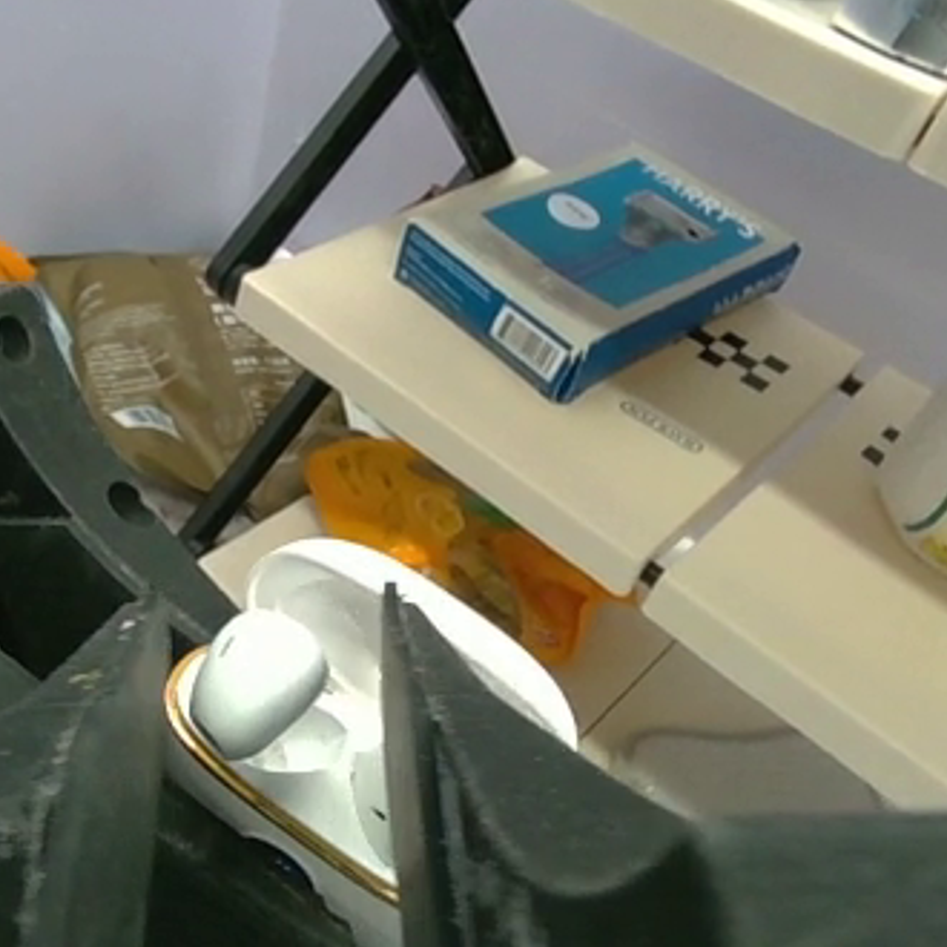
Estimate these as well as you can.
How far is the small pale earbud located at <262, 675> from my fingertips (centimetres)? about 0.7cm
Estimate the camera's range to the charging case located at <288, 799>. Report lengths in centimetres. about 14.8cm
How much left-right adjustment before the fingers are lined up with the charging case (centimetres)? 0.2cm right
